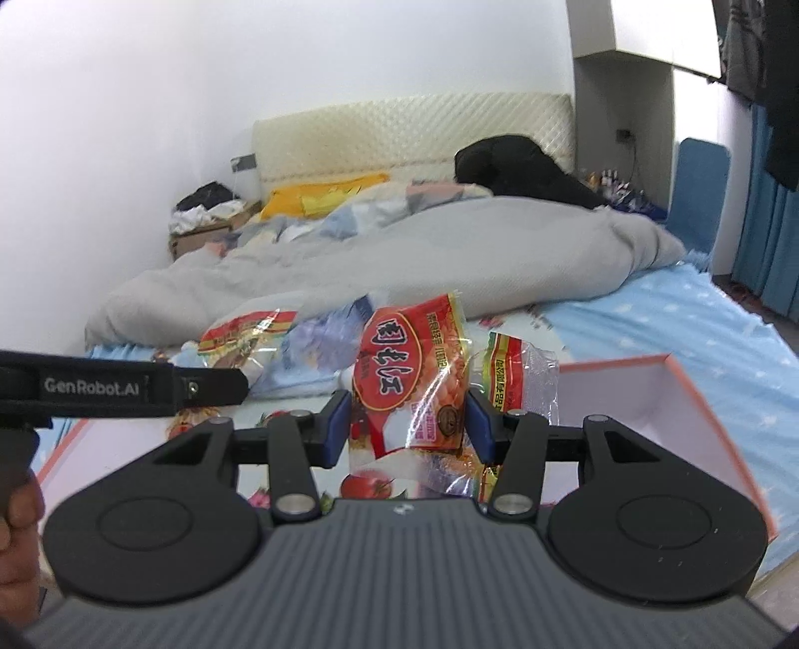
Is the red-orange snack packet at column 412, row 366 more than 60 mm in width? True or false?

False

